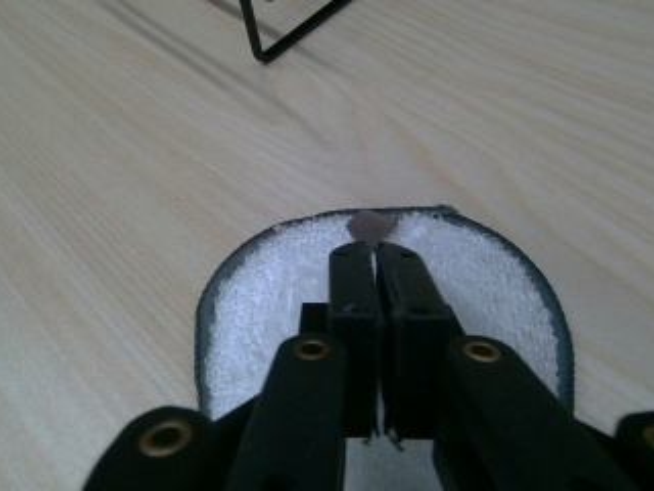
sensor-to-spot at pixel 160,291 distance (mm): 140
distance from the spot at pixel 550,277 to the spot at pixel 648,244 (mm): 34
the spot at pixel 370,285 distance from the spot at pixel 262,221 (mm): 72
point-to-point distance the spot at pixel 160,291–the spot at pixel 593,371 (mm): 128
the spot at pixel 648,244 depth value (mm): 136
